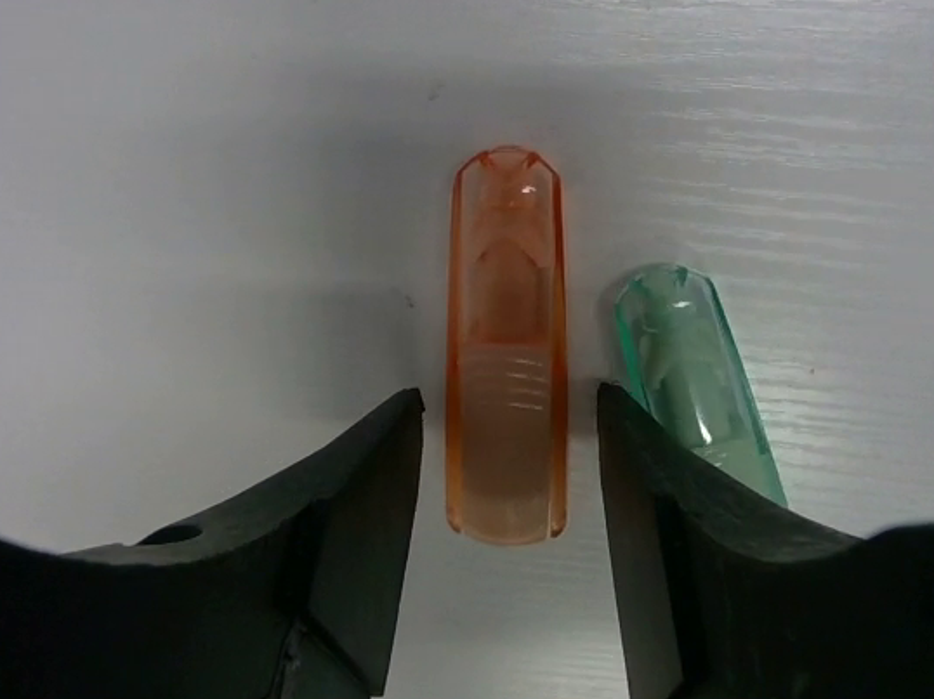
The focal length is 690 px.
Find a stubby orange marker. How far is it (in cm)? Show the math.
Location: (507, 342)
Edge pixels: (506, 148), (506, 543)
Size in the image = 543 - 148 = 395 px
Actual size ≈ 8.4 cm
Distance = focal length × actual size / size in the image = 690 × 8.4 / 395 = 14.7 cm
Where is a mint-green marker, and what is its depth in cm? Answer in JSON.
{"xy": [686, 370], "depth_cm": 13.9}
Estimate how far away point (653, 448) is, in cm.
10.5
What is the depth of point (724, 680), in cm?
6.1
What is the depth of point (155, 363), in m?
0.156
